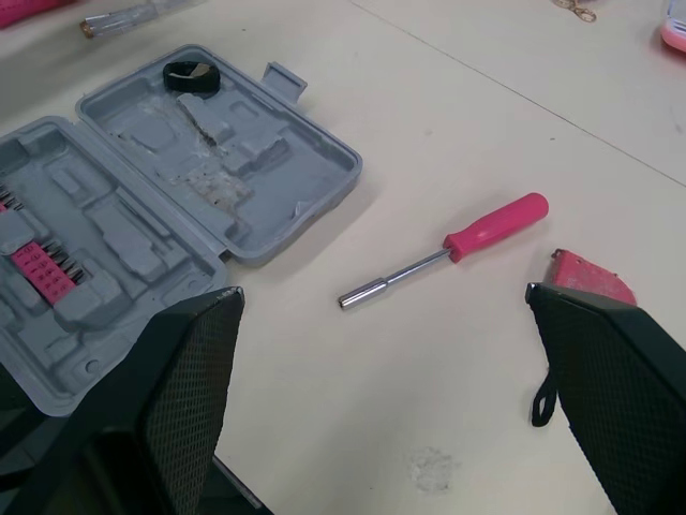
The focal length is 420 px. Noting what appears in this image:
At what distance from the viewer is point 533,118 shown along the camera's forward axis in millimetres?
416

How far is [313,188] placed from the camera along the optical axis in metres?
0.326

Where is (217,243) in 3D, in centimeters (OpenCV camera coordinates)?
(-8.6, -1.1, 28.1)

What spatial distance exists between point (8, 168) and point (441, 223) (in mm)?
328

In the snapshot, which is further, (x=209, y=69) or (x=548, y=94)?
(x=548, y=94)

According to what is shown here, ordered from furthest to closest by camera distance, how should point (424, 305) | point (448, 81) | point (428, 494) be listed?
point (448, 81), point (424, 305), point (428, 494)

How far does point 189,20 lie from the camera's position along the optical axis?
0.444 meters

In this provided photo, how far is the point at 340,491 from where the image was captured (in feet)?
0.764

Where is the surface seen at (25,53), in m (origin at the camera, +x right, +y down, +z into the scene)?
(-0.301, -0.194, 0.391)

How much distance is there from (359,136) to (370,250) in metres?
0.119

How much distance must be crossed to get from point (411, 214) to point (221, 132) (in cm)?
16.7

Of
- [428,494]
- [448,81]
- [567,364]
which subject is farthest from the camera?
[448,81]

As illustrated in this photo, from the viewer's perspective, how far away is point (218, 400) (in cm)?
8.1

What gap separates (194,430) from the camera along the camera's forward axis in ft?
0.229

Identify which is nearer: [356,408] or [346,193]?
[356,408]

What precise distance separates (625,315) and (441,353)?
214 mm

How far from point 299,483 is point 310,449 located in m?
0.019

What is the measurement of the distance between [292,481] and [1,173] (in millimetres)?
299

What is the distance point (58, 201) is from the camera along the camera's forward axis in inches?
11.55

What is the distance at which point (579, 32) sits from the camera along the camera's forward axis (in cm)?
50.6

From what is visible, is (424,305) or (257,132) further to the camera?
(257,132)

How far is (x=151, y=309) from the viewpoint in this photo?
0.857ft

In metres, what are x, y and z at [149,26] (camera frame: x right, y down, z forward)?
(-0.204, -0.242, 0.432)
